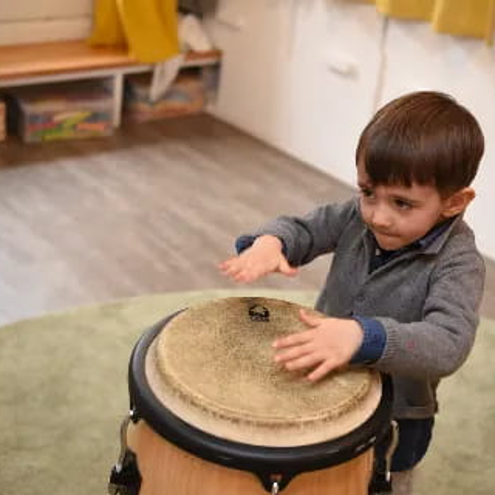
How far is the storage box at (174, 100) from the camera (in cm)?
370.3
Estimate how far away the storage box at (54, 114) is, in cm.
337.1
